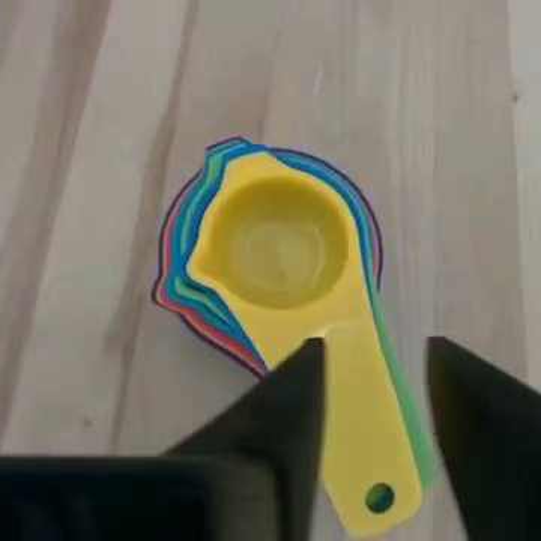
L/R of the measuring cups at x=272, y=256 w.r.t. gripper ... left
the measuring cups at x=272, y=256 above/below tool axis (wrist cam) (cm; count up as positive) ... +0.1
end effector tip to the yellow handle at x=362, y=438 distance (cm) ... 5.3
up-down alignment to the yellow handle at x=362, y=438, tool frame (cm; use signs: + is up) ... -4.5
